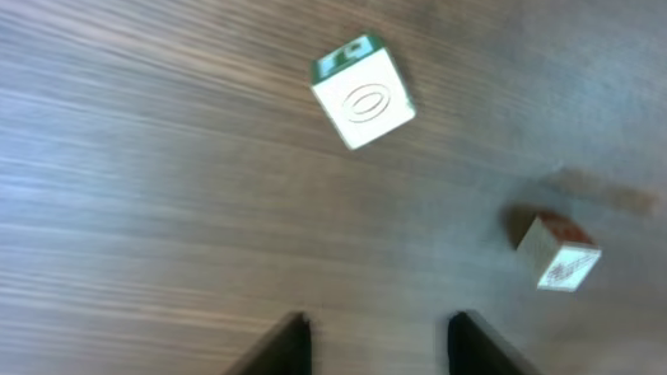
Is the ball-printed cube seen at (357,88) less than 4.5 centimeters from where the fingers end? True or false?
false
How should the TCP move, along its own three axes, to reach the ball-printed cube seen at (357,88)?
left by 1.0 centimeters; up by 3.8 centimeters; forward by 8.0 centimeters
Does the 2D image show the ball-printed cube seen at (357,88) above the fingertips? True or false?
true
